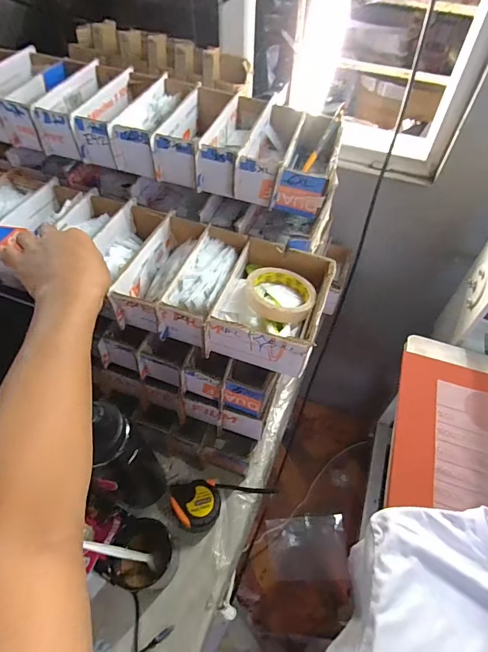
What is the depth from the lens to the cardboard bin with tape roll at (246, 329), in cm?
52.0
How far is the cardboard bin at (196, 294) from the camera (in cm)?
52.9
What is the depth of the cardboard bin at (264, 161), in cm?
58.1
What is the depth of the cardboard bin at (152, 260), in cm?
54.3
